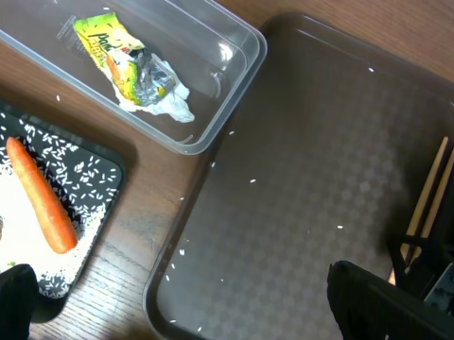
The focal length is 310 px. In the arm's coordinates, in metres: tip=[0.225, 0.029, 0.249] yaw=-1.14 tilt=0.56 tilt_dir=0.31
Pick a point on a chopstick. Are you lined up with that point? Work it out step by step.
Chopstick: at (423, 198)
Where the gripper would land: (164, 222)
Offset right in the image: about 0.310 m
Offset up in the image: about 0.030 m
Image right, in the arm's axes = (cos(yaw), sin(yaw)) = (cos(-1.14), sin(-1.14)) = (0.418, -0.909)
Image up, in the arm's axes = (-sin(yaw), cos(yaw)) = (0.909, 0.418)
Move = offset right * image right + offset up * image up = 0.310 * (0.418, -0.909) + 0.030 * (0.909, 0.418) = (0.157, -0.269) m
Target = tip + move = (0.225, 0.029) + (0.157, -0.269) = (0.382, -0.240) m
Distance to move = sqrt(0.157^2 + (-0.269)^2) = 0.311 m
Lined up (within 0.02 m)? 0.311 >= 0.02, so no
